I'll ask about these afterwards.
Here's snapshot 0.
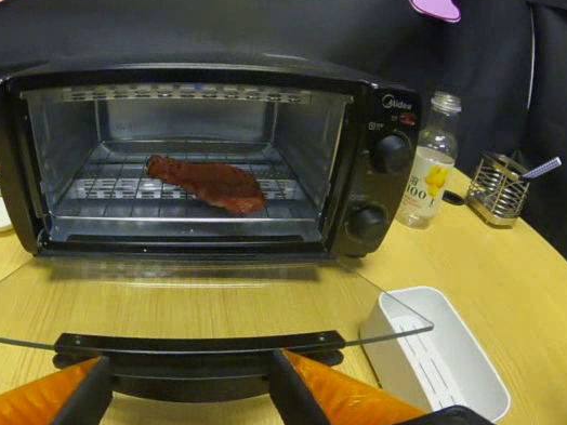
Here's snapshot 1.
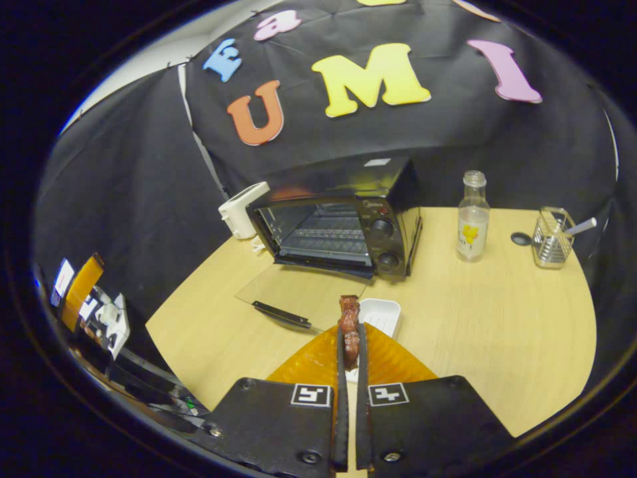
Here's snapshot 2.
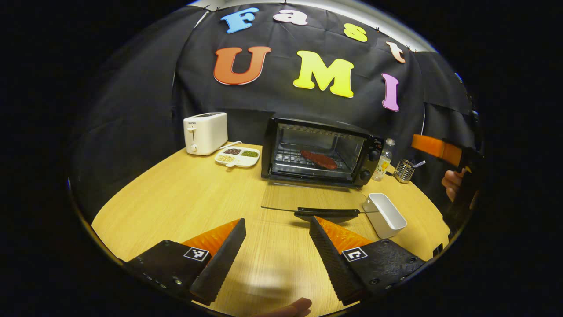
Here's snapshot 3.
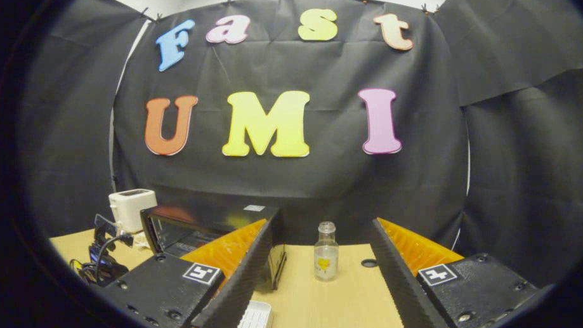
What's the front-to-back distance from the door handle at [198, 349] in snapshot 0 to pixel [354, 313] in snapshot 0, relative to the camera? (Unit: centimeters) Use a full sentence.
The front-to-back separation from the door handle at [198, 349] in snapshot 0 back to pixel [354, 313] in snapshot 0 is 14 centimetres.
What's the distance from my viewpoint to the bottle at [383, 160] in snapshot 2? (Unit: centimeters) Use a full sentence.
The camera is separated from the bottle at [383, 160] in snapshot 2 by 41 centimetres.
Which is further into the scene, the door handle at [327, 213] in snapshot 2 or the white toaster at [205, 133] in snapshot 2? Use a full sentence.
Of the door handle at [327, 213] in snapshot 2 and the white toaster at [205, 133] in snapshot 2, the more distant from the viewpoint is the white toaster.
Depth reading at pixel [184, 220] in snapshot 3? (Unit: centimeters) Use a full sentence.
As far as I can tell, pixel [184, 220] in snapshot 3 is 43 centimetres from the camera.
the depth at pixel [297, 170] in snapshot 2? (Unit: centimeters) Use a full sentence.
Relative to the camera, pixel [297, 170] in snapshot 2 sits at a depth of 39 centimetres.
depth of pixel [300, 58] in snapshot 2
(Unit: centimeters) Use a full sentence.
From where the picture was taken, pixel [300, 58] in snapshot 2 is about 54 centimetres away.
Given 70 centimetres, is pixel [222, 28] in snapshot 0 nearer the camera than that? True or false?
True.
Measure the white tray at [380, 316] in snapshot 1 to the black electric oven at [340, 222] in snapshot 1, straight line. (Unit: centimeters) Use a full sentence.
The straight-line distance between the white tray at [380, 316] in snapshot 1 and the black electric oven at [340, 222] in snapshot 1 is 33 centimetres.
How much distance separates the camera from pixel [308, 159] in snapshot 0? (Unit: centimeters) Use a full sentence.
In camera coordinates, pixel [308, 159] in snapshot 0 has a depth of 33 centimetres.
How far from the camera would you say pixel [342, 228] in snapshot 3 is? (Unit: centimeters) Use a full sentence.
Pixel [342, 228] in snapshot 3 has a depth from the camera of 76 centimetres.
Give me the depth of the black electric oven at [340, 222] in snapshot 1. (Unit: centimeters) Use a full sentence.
The distance from the camera to the black electric oven at [340, 222] in snapshot 1 is 59 centimetres.
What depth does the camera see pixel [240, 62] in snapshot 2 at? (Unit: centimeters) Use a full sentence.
Seen from the camera, pixel [240, 62] in snapshot 2 lies at a depth of 53 centimetres.
